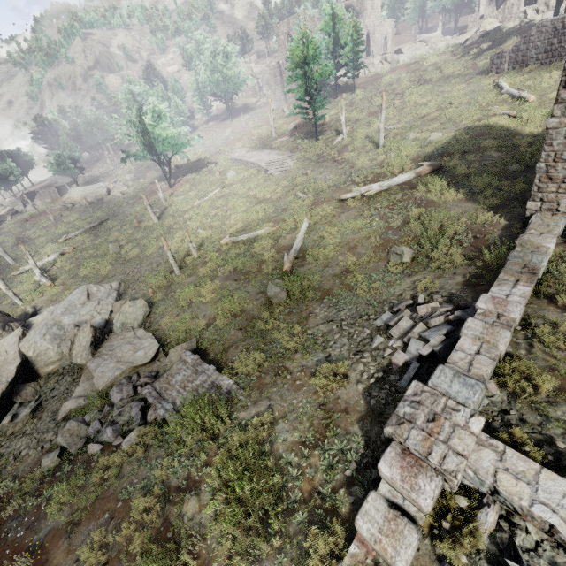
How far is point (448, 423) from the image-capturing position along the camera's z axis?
201 inches

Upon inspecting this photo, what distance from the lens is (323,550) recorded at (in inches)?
193

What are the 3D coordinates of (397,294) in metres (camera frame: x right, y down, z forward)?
(4.05, 0.39, 10.02)

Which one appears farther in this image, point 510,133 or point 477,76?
point 477,76

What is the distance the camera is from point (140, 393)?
9.96 meters

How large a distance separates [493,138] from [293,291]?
49.0 ft

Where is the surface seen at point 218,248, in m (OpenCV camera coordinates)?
(-4.04, -2.20, 17.84)

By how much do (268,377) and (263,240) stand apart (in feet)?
28.7

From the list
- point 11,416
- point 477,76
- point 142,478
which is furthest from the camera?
point 477,76

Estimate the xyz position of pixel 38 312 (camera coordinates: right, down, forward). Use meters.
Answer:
(-16.65, 2.02, 19.27)

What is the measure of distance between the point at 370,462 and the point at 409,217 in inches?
434

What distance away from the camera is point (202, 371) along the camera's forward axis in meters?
9.65

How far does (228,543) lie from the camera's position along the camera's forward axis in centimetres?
557

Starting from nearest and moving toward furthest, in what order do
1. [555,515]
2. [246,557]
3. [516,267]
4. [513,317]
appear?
1. [555,515]
2. [246,557]
3. [513,317]
4. [516,267]

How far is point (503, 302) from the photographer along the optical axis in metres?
7.02

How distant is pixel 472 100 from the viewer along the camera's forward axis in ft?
74.8

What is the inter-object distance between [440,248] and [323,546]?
10110 mm

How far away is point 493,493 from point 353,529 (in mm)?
2447

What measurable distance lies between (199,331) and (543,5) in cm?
6143

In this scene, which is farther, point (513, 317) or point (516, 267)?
point (516, 267)

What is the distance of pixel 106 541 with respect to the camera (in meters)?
6.29

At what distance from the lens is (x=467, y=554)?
4.27 metres

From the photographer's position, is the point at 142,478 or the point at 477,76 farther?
the point at 477,76
